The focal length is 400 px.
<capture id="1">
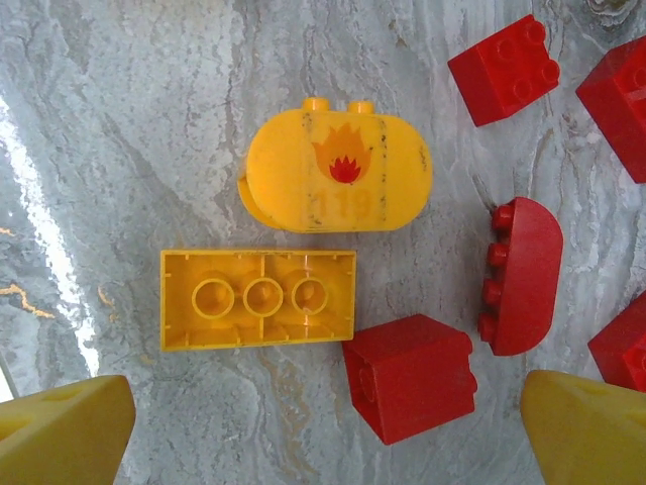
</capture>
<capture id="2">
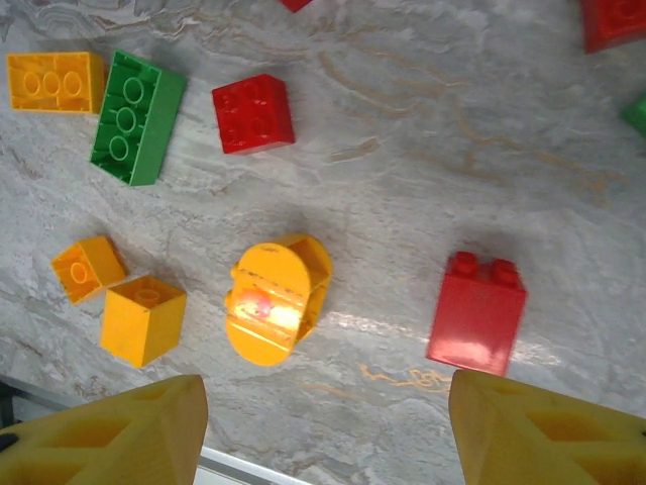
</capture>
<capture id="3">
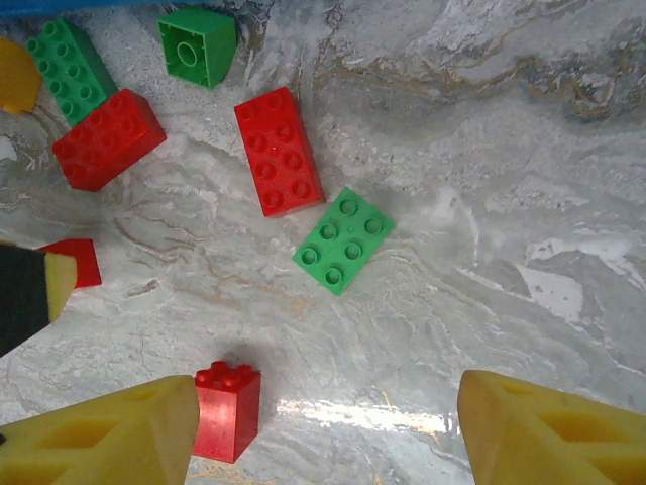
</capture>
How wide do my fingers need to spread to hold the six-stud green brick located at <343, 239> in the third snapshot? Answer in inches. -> 1.2
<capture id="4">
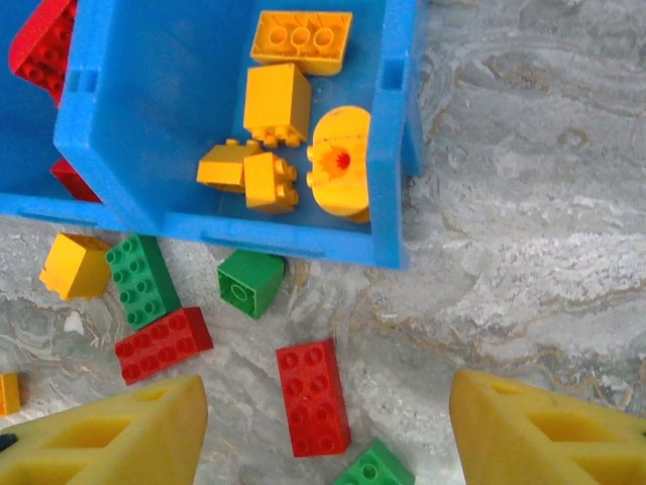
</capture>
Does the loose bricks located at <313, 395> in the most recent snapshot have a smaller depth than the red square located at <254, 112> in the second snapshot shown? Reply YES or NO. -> NO
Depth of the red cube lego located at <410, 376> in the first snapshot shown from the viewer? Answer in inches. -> 5.5
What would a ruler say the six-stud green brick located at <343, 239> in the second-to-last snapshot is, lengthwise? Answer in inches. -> 1.9
